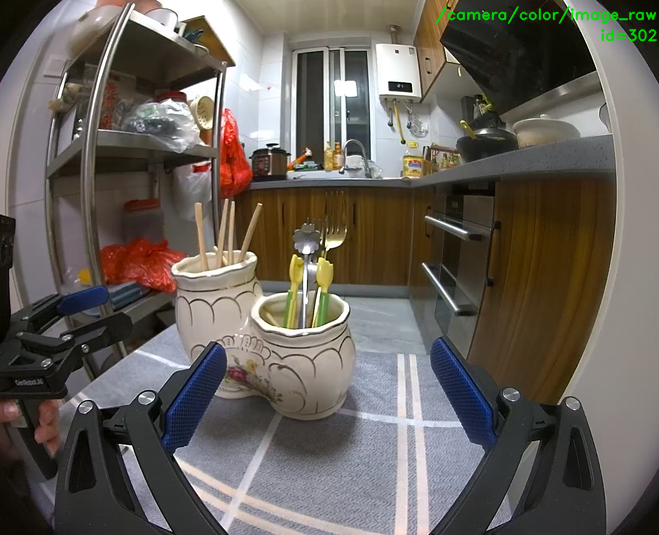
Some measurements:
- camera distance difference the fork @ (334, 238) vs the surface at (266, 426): 6.6 cm.
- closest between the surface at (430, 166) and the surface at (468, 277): The surface at (468, 277).
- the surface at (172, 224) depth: 104.3 cm.
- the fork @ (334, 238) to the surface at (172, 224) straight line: 110.4 cm.
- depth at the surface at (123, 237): 73.6 cm.
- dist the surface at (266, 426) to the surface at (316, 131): 233.3 cm.
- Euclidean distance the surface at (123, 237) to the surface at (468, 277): 118.6 cm.
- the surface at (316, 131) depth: 207.9 cm.
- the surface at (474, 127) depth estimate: 136.4 cm.
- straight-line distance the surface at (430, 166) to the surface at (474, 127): 47.4 cm.
